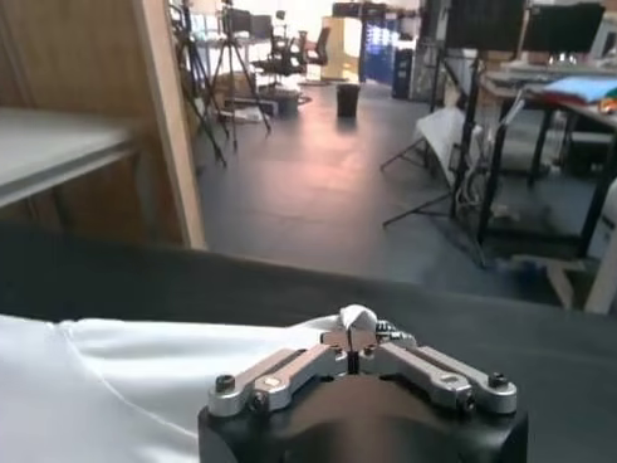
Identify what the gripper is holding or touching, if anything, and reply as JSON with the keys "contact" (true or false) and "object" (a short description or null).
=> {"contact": true, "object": "white fabric"}
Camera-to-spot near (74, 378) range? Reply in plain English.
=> Approximately 1.0 ft.
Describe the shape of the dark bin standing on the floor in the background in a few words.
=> Roughly cylindrical, like a bucket
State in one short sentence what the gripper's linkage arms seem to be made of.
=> They seem to be made of silvery metal.
